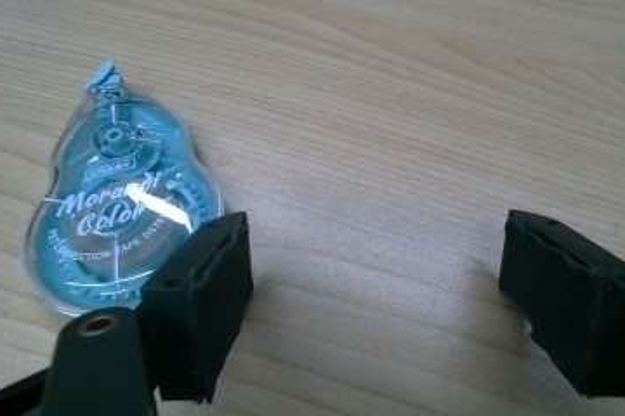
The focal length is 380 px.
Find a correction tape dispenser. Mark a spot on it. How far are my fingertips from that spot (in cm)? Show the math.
Where the fingertips would meet: at (373, 229), depth ~ 11.2 cm
Correction tape dispenser: at (120, 215), depth ~ 9.9 cm
Forward = object depth - fingertip depth = 9.9 - 11.2 = -1.3 cm
Right of the fingertips ~ -6.7 cm
Down from the fingertips ~ -0.4 cm
Straight-line distance = sqrt(forward**2 + right**2 + down**2) = sqrt((-1.3)**2 + (-6.7)**2 + (-0.4)**2) = 6.8 cm
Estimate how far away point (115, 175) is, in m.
0.106
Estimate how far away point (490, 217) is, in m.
0.118
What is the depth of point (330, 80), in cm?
14.8
